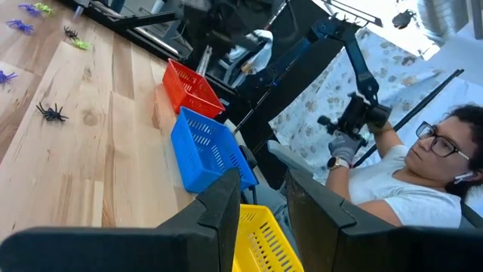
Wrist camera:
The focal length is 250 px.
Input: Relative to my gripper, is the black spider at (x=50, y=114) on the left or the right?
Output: I'd say left.
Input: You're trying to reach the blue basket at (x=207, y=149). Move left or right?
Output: My answer: left.
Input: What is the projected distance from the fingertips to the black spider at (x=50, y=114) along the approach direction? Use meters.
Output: 0.194 m or so.
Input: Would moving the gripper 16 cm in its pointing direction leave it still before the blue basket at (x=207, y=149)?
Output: Yes
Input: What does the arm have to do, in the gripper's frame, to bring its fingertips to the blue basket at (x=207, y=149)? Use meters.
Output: Go 0.083 m to the left, 0.131 m down and 0.351 m forward.
